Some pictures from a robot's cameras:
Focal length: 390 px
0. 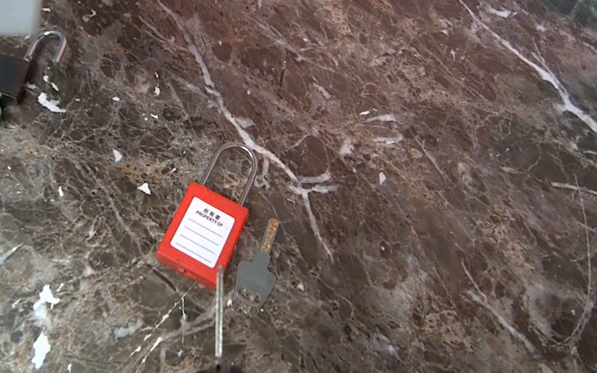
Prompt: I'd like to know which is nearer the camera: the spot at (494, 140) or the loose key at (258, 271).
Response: The loose key at (258, 271).

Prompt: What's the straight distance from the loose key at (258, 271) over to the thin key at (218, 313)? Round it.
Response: 3 cm.

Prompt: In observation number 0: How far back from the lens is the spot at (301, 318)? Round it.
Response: 24 cm.

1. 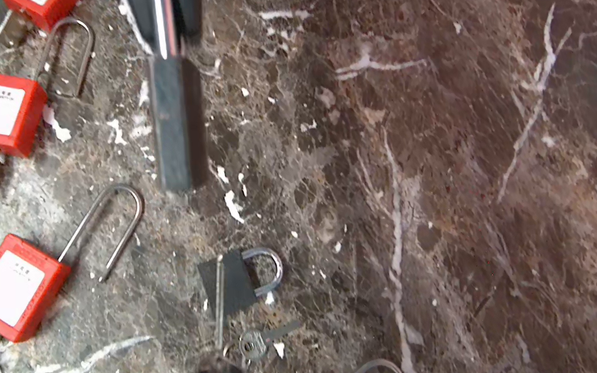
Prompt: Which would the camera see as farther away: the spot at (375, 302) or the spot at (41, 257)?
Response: The spot at (375, 302).

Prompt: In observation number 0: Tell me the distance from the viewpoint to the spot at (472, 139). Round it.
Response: 33 cm.

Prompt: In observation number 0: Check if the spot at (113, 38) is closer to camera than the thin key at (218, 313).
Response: No.

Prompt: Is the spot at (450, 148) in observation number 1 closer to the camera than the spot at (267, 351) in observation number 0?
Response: No.

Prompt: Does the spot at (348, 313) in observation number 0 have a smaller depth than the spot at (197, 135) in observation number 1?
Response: No.

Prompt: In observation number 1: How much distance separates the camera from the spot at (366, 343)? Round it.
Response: 26 cm.

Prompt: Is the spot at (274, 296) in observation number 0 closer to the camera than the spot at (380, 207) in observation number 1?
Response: Yes.

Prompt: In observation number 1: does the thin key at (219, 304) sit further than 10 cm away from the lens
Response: Yes.

